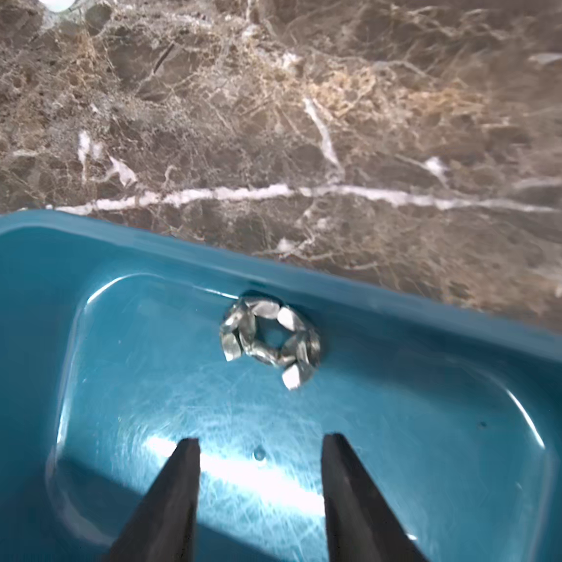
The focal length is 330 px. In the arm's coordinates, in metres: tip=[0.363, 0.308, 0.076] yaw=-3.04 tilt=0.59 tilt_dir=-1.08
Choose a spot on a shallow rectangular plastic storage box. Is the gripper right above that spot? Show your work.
Shallow rectangular plastic storage box: pixel (532, 447)
Going straight down, the gripper lands at: (286, 399)
Offset right in the image ≈ 0.096 m
Offset up in the image ≈ -0.010 m
Image right, in the arm's axes = (cos(yaw), sin(yaw)) = (cos(-3.04), sin(-3.04)) = (-0.995, -0.101)
Image up, in the arm's axes = (-sin(yaw), cos(yaw)) = (0.101, -0.995)
Move = offset right × image right + offset up × image up = 0.096 × (-0.995, -0.101) + (-0.010) × (0.101, -0.995) = (-0.097, 0.000) m
New position = tip + move = (0.363, 0.308) + (-0.097, 0.000) = (0.266, 0.308) m
Distance to move = √((-0.097)² + 0.000²) = 0.097 m
Lined up (within 0.02 m)? 0.097 ≥ 0.02, so no
